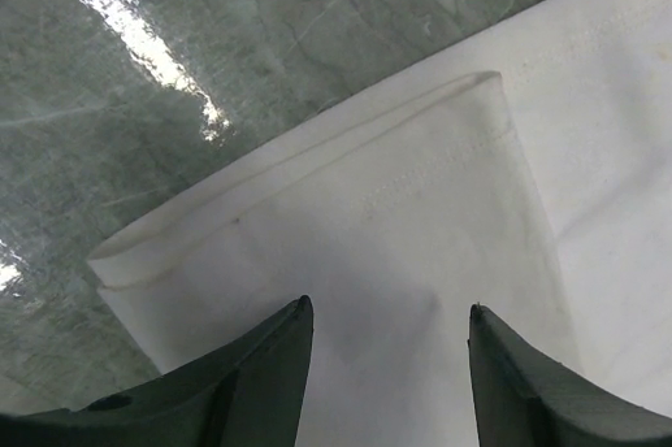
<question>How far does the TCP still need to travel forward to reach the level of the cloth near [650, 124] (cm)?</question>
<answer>7.5 cm</answer>
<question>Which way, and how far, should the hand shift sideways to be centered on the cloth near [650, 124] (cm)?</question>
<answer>9.3 cm to the right</answer>
